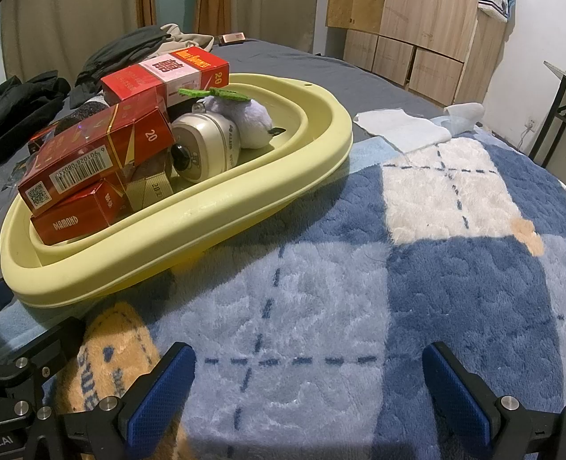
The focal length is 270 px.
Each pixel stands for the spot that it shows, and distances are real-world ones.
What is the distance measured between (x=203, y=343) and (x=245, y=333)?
18mm

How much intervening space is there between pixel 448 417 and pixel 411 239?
9.1 centimetres

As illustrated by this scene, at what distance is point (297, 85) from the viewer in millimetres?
221

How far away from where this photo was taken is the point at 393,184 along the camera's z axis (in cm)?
16.8

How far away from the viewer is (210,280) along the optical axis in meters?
0.127

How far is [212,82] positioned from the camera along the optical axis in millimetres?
191

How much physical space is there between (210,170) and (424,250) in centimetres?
12.7

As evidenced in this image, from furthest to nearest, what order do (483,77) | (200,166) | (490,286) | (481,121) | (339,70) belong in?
(481,121), (483,77), (339,70), (200,166), (490,286)

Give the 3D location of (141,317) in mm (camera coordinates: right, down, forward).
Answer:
(-67, 38, 113)

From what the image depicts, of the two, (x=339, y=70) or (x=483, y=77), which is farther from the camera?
(x=483, y=77)

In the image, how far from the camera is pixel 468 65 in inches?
45.26

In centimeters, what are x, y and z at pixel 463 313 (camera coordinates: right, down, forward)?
(8.3, 3.6, 10.4)

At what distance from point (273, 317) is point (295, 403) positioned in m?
0.037

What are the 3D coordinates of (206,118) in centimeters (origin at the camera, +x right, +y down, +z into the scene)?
(-4.6, -6.7, 15.2)

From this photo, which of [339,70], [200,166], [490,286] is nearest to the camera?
[490,286]

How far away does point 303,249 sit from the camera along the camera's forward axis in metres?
0.135

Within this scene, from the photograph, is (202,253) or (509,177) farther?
(509,177)

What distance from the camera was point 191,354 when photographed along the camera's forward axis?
97 mm

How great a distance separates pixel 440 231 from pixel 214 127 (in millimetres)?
142

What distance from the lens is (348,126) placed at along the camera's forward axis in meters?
0.159

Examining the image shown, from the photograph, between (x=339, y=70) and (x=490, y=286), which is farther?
(x=339, y=70)

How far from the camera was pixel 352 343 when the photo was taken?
0.330ft

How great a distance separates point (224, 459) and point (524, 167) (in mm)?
323
